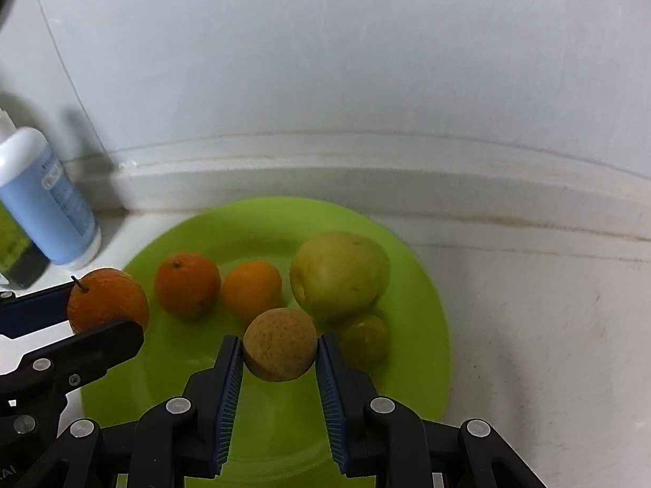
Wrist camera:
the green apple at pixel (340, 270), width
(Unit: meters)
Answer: 0.055 m
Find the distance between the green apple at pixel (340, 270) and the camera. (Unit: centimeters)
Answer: I'd estimate 15.7 cm.
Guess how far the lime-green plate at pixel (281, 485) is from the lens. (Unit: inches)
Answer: It's about 5.0 in away.
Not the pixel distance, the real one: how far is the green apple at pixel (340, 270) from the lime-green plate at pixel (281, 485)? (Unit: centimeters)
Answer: Approximately 11.0 cm.
